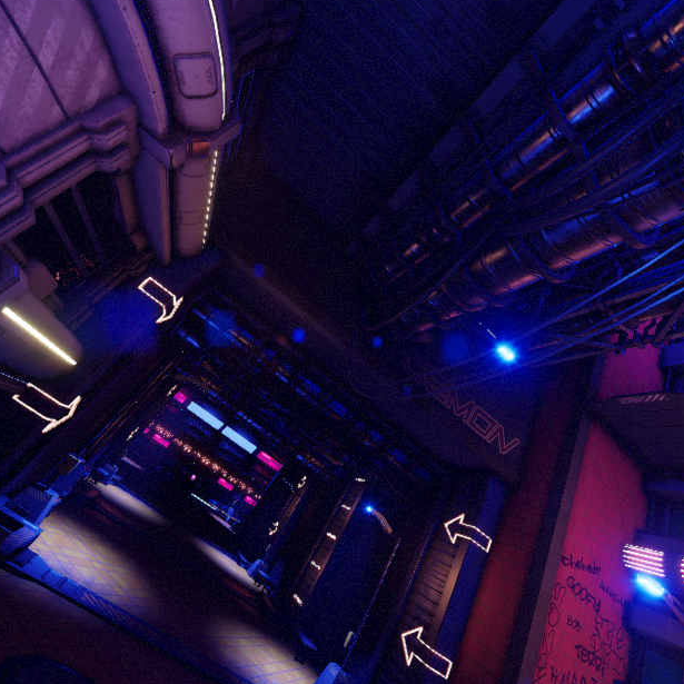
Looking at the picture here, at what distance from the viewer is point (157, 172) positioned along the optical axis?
270 inches

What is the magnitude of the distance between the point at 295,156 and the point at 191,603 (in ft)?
52.8

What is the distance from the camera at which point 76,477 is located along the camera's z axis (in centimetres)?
1263

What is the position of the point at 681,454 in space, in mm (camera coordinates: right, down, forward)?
(11816, 3906, 12362)

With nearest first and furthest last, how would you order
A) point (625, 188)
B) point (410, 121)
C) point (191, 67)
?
point (625, 188) < point (191, 67) < point (410, 121)

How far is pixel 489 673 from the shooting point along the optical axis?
10.1m

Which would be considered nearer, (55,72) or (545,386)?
(55,72)

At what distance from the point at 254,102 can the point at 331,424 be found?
12.4 metres

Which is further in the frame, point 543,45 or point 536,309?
point 536,309

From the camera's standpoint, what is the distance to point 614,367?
48.6 ft

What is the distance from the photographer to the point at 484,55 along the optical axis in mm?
6912

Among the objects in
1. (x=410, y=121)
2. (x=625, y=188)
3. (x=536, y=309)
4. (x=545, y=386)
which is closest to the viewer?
(x=625, y=188)

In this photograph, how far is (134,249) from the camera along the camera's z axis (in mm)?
9626

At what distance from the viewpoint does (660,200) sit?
5430 mm

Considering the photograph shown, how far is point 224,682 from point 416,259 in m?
12.4

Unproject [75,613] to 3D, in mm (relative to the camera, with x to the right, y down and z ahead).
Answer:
(-6107, 6210, 8231)

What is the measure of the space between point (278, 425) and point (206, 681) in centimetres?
1507

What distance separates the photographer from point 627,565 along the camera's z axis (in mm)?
12137

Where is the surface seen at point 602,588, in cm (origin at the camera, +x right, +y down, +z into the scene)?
(842, 797, 1152)

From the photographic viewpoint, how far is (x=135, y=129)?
6.02 m

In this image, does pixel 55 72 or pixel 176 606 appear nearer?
pixel 55 72

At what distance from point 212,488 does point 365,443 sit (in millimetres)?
47550

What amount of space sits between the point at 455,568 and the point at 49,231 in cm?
1462
